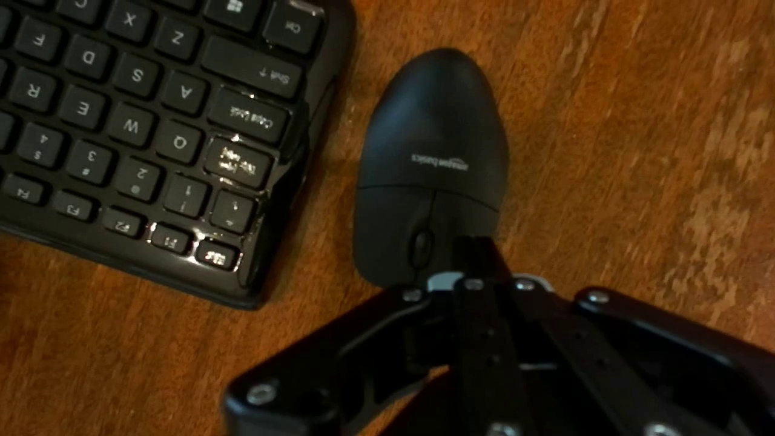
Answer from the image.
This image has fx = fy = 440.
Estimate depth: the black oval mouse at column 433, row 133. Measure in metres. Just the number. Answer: 0.169
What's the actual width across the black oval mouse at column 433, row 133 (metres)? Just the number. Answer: 0.059
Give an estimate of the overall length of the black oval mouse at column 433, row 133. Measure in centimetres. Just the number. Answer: 9.6
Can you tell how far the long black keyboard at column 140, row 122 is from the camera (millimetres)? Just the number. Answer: 171
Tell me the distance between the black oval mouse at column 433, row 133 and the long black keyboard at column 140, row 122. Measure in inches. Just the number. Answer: 4.4
